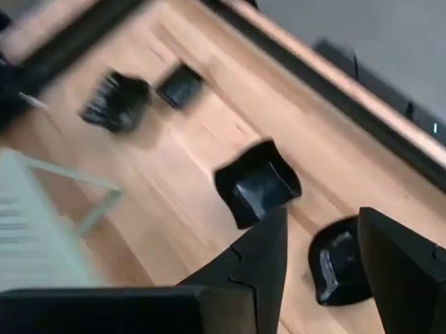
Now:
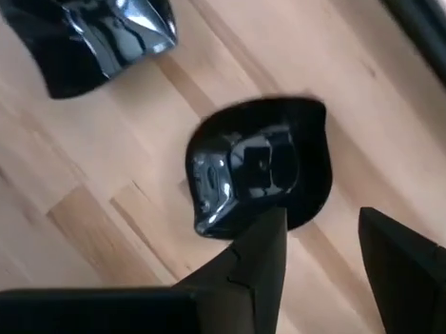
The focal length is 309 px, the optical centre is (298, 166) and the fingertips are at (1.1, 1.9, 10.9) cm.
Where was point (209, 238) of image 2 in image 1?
[324, 306]
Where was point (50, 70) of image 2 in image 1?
[234, 216]
